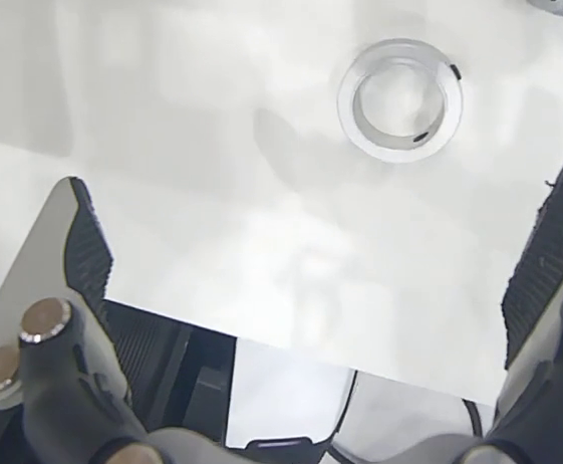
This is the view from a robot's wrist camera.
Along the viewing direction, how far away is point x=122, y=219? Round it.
The depth is 11 inches.

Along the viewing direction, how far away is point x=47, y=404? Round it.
The depth is 3 inches.

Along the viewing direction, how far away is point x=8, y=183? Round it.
The depth is 11 inches.

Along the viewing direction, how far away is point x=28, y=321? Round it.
The depth is 3 inches.

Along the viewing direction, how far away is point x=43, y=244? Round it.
The depth is 4 inches.

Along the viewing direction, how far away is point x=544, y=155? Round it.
The depth is 7 inches.

